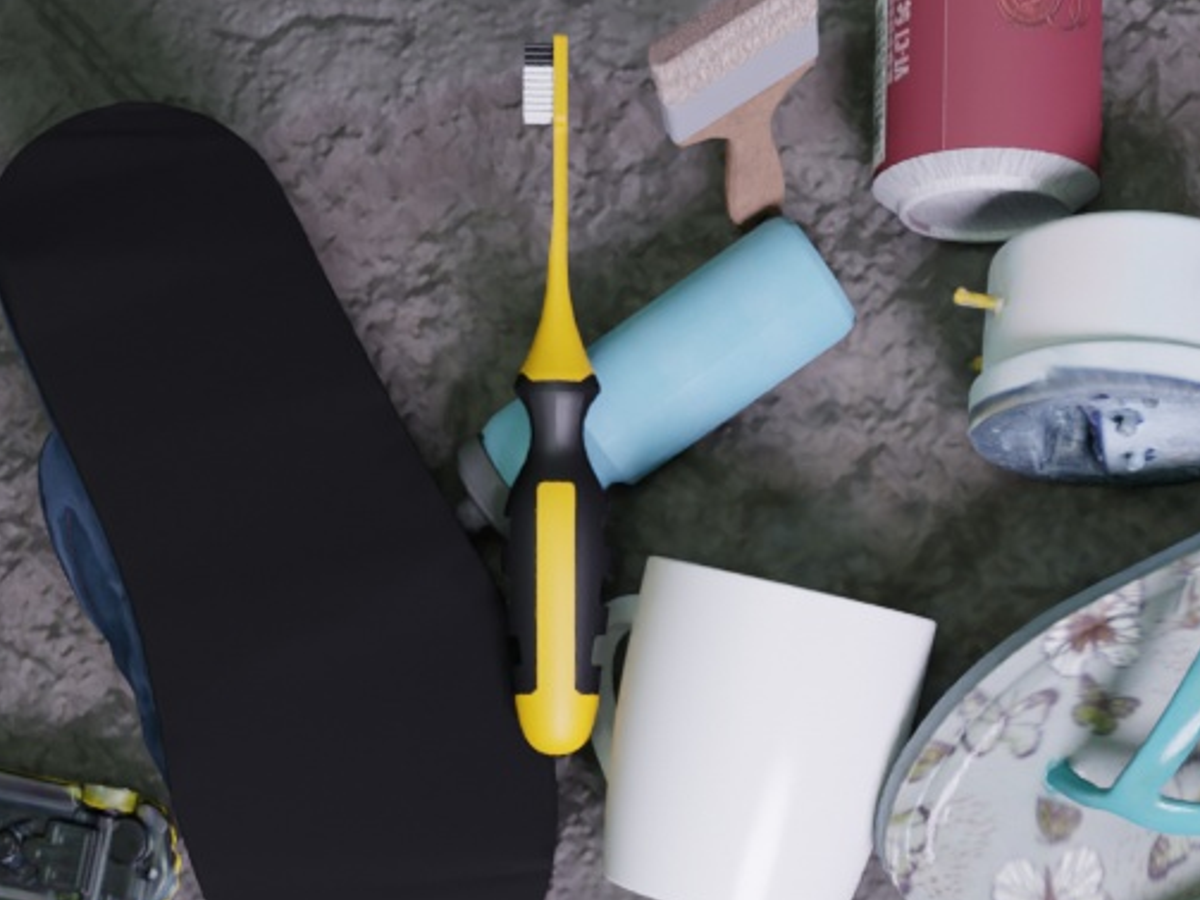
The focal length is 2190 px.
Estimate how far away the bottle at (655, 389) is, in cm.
63.5
